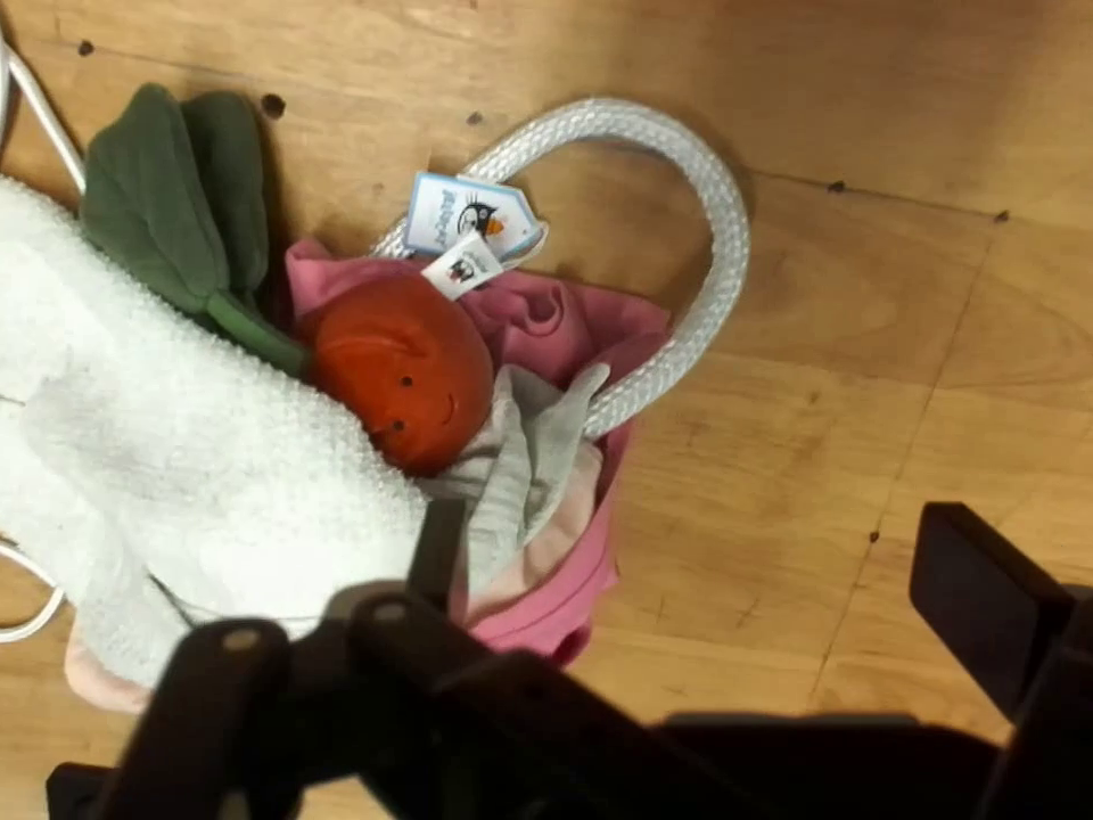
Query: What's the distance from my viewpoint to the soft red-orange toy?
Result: About 27.7 cm
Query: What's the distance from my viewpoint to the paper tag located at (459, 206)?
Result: About 32.0 cm
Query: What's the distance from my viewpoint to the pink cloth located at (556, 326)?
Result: About 31.7 cm
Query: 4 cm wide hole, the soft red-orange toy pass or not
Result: No
